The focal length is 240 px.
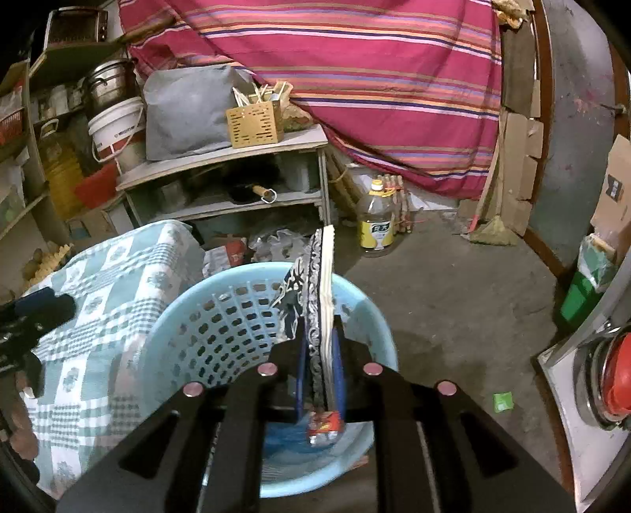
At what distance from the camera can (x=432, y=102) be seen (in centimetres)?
83.4

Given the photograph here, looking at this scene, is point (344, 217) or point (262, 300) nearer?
point (262, 300)

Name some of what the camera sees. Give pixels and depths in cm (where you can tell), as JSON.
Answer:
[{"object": "oil bottle", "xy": [376, 225], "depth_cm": 97.1}, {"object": "black-and-white snack packet", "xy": [316, 299], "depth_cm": 11.5}, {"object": "small green scrap", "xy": [504, 401]}, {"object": "striped red cloth", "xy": [375, 79], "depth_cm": 77.7}]

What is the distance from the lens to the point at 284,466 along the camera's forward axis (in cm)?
26.3

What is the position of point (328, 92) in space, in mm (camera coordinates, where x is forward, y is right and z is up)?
(814, 50, 671)

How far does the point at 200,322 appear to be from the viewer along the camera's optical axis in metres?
0.272

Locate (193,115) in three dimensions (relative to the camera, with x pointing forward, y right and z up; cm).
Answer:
(61.9, -40.5, 47.3)

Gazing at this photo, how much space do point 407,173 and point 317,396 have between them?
3.893 feet

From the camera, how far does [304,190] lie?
0.787 meters

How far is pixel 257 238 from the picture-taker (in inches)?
37.66

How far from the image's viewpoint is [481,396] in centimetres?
54.1

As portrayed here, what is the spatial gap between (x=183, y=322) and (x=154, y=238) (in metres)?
0.264

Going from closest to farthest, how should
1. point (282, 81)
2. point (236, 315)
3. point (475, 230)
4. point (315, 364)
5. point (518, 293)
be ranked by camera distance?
1. point (315, 364)
2. point (236, 315)
3. point (282, 81)
4. point (518, 293)
5. point (475, 230)

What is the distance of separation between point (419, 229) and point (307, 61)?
99.1cm

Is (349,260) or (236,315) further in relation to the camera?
(349,260)

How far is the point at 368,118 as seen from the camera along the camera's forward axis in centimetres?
89.1

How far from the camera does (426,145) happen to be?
3.198 ft

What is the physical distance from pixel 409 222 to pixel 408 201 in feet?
0.414
